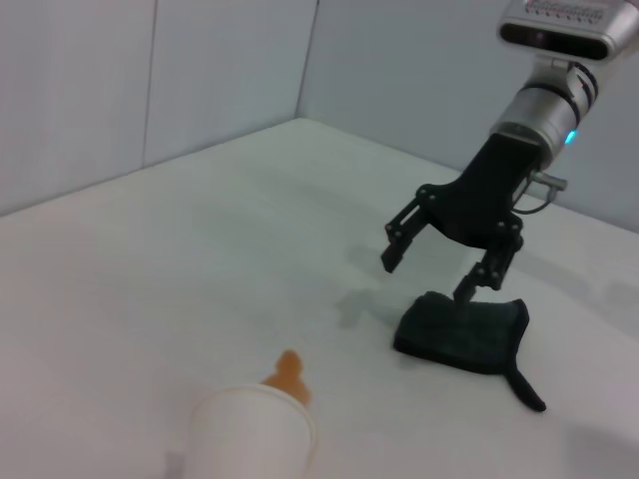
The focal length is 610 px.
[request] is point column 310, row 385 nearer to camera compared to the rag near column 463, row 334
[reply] Yep.
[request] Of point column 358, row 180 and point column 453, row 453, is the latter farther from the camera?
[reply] Nope.
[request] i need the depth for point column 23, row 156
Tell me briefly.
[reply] Looks like 55.4 cm.
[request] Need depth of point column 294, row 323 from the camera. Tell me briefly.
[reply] Close to 51.2 cm.
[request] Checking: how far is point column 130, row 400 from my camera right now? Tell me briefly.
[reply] Depth: 40.0 cm.
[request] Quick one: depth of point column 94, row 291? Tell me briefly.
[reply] Around 49.2 cm.
